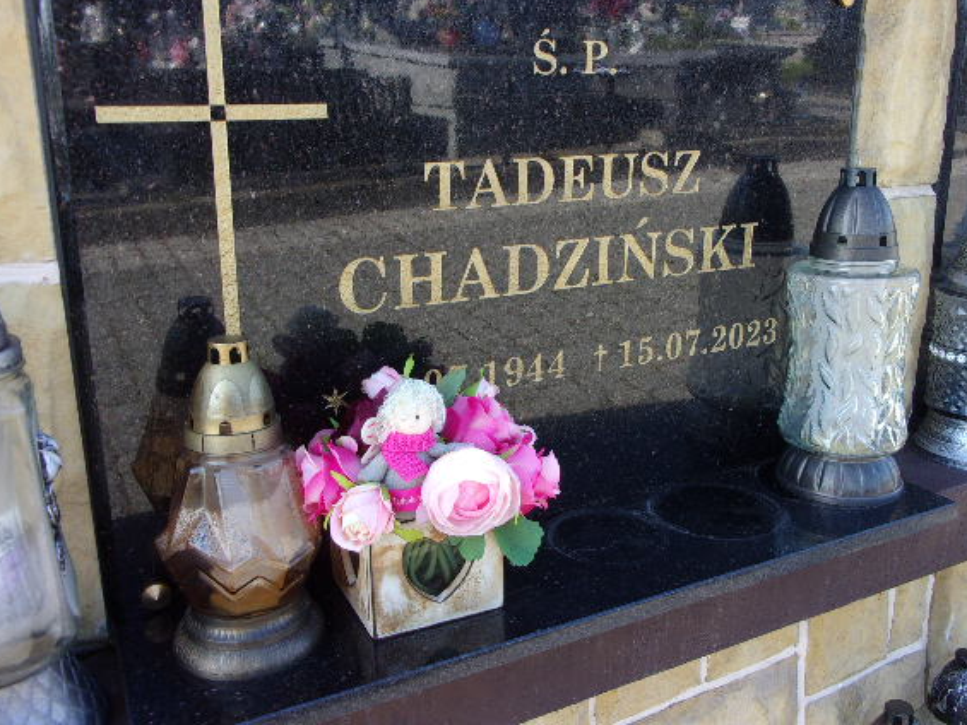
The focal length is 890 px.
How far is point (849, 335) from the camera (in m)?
0.84
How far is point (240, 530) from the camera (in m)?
0.59
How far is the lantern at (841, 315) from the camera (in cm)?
90.8
